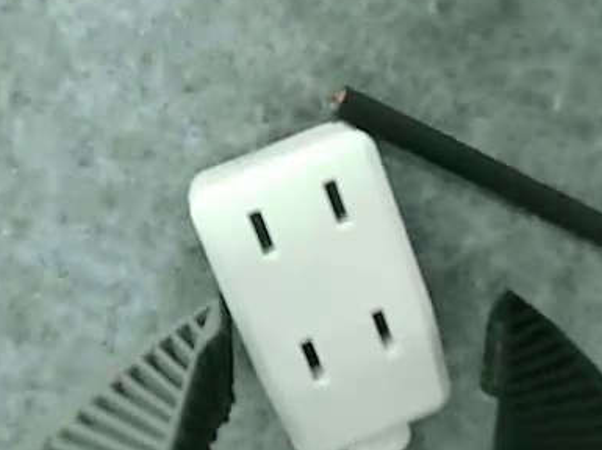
viewer distance to pixel (57, 163) (inches) ... 5
direct distance pixel (468, 8)–pixel (27, 121) (inches) ... 3
dist pixel (0, 317) to pixel (418, 413) (inches) ... 3
